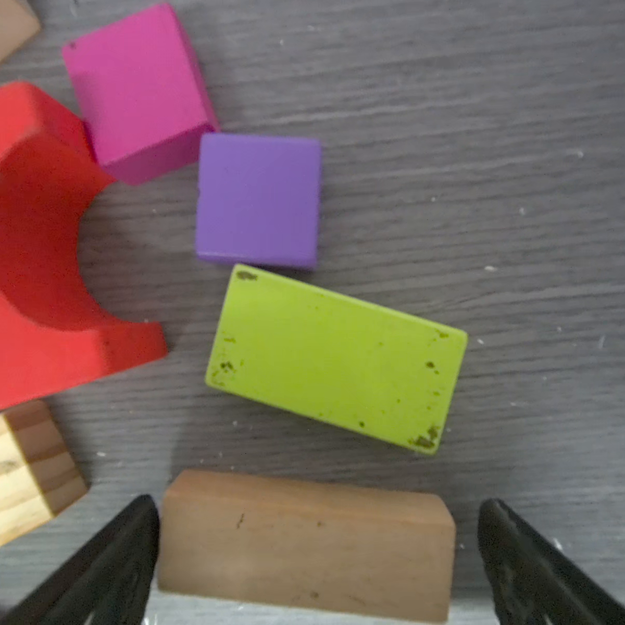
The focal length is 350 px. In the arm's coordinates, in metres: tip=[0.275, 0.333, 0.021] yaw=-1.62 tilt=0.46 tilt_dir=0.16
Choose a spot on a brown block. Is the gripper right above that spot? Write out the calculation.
Brown block: at (305, 546)
Where the gripper would land: (316, 514)
Error right in the picture ≈ -0.002 m
Error up in the picture ≈ -0.003 m
Picture right, in the arm's axes = (cos(yaw), sin(yaw)) = (cos(-1.62), sin(-1.62)) = (-0.049, -0.999)
Picture up, in the arm's axes = (-sin(yaw), cos(yaw)) = (0.999, -0.049)
Move = error right * picture right + error up * picture up = -0.002 * (-0.049, -0.999) + (-0.003) * (0.999, -0.049) = (-0.003, 0.002) m
New position = tip + move = (0.275, 0.333) + (-0.003, 0.002) = (0.272, 0.335) m
Distance to move = sqrt((-0.003)^2 + 0.002^2) = 0.004 m
Lined up (within 0.02 m)? 0.004 < 0.02, so yes
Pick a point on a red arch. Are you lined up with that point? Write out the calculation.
Red arch: at (19, 259)
Where the gripper would land: (316, 514)
Error right in the picture ≈ -0.067 m
Error up in the picture ≈ 0.064 m
Picture right, in the arm's axes = (cos(yaw), sin(yaw)) = (cos(-1.62), sin(-1.62)) = (-0.049, -0.999)
Picture up, in the arm's axes = (-sin(yaw), cos(yaw)) = (0.999, -0.049)
Move = error right * picture right + error up * picture up = -0.067 * (-0.049, -0.999) + 0.064 * (0.999, -0.049) = (0.067, 0.064) m
New position = tip + move = (0.275, 0.333) + (0.067, 0.064) = (0.342, 0.397) m
Distance to move = sqrt(0.067^2 + 0.064^2) = 0.093 m
Lined up (within 0.02 m)? 0.093 >= 0.02, so no
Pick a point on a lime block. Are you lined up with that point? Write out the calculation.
Lime block: at (336, 357)
Where the gripper would land: (316, 514)
Error right in the picture ≈ 0.006 m
Error up in the picture ≈ 0.041 m
Picture right, in the arm's axes = (cos(yaw), sin(yaw)) = (cos(-1.62), sin(-1.62)) = (-0.049, -0.999)
Picture up, in the arm's axes = (-sin(yaw), cos(yaw)) = (0.999, -0.049)
Move = error right * picture right + error up * picture up = 0.006 * (-0.049, -0.999) + 0.041 * (0.999, -0.049) = (0.041, -0.008) m
New position = tip + move = (0.275, 0.333) + (0.041, -0.008) = (0.316, 0.325) m
Distance to move = sqrt(0.041^2 + (-0.008)^2) = 0.042 m
Lined up (within 0.02 m)? 0.042 >= 0.02, so no
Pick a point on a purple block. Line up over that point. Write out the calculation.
Purple block: at (258, 199)
Where the gripper would land: (316, 514)
Error right in the picture ≈ -0.013 m
Error up in the picture ≈ 0.077 m
Picture right, in the arm's axes = (cos(yaw), sin(yaw)) = (cos(-1.62), sin(-1.62)) = (-0.049, -0.999)
Picture up, in the arm's axes = (-sin(yaw), cos(yaw)) = (0.999, -0.049)
Move = error right * picture right + error up * picture up = -0.013 * (-0.049, -0.999) + 0.077 * (0.999, -0.049) = (0.078, 0.009) m
New position = tip + move = (0.275, 0.333) + (0.078, 0.009) = (0.353, 0.342) m
Distance to move = sqrt(0.078^2 + 0.009^2) = 0.079 m
Lined up to begin with (within 0.02 m)? 0.079 >= 0.02, so no
